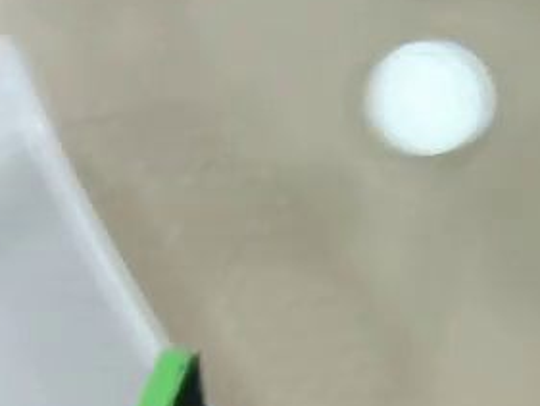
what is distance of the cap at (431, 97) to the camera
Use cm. The cap at (431, 97) sits about 31.8 cm away.
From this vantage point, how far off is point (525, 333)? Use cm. Roughly 31.0 cm.
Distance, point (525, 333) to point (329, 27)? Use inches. roughly 6.9 in
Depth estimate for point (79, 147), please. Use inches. I'd estimate 12.4 in.
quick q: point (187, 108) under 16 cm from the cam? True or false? False.
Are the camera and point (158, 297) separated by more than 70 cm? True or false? False.
